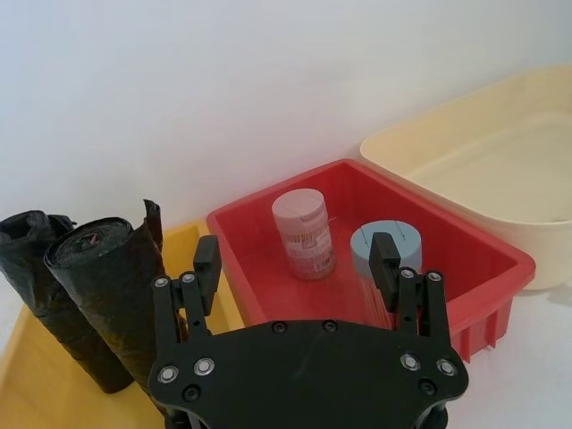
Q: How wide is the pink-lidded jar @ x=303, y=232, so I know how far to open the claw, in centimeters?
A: 4.9 cm wide.
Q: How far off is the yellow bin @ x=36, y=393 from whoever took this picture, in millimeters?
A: The yellow bin @ x=36, y=393 sits about 279 mm away.
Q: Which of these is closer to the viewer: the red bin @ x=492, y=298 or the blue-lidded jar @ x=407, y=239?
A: The red bin is nearer.
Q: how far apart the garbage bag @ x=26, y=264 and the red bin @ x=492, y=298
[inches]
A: Somewhere around 11.9 in.
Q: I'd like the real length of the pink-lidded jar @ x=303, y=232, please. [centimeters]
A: I make the pink-lidded jar @ x=303, y=232 about 9.6 cm.
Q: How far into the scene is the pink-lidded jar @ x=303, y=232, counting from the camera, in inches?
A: 13.2 in.
